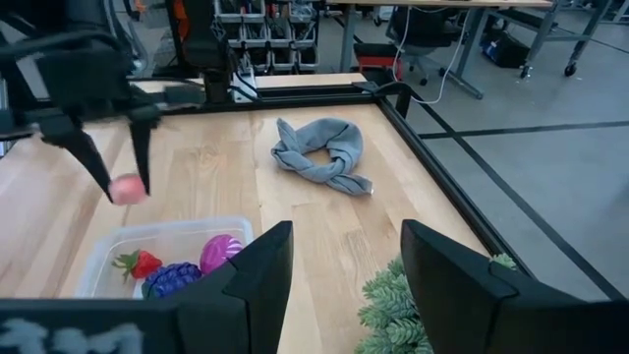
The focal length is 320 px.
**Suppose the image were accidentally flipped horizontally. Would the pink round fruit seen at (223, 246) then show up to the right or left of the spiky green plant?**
right

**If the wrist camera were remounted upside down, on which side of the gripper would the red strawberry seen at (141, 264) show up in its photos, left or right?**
right

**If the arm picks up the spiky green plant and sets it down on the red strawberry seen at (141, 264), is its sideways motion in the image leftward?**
yes

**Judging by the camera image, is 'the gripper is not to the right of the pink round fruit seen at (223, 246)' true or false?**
false

